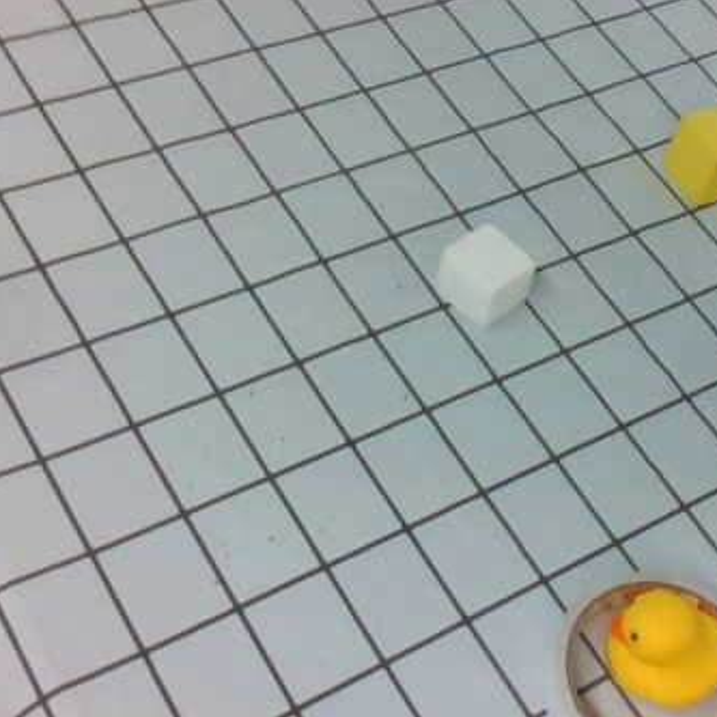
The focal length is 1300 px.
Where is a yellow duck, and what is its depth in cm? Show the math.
Position in the image: (672, 649)
Edges: (625, 612), (715, 689)
Apparent size = sqrt((715 - 625)^2 + (689 - 612)^2) = 118 px
Real size ≈ 4.7 cm
Distance = focal length * real size / apparent size = 1300 * 4.7 / 118 = 51.8 cm
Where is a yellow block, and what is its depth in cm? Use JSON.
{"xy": [715, 158], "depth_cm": 66.1}
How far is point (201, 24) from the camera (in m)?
0.682
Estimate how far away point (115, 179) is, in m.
0.614
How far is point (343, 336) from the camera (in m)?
0.590
